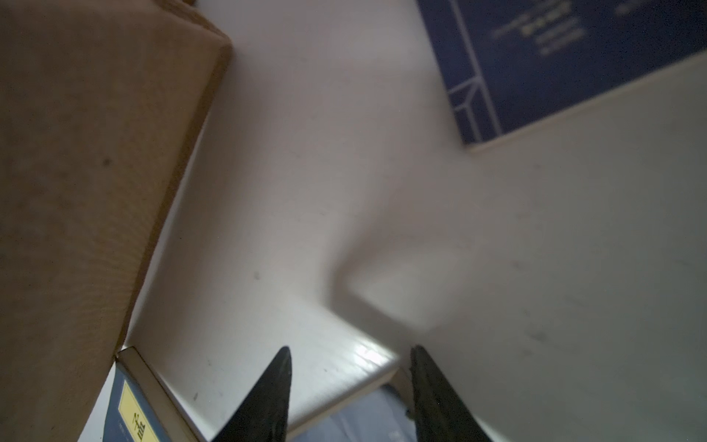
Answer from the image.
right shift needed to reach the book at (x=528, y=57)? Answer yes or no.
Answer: yes
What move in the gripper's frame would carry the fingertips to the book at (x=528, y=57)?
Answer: right: 1.9 inches, up: 3.7 inches, forward: 0.7 inches
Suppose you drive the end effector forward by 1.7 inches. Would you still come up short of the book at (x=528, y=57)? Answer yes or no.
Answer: no
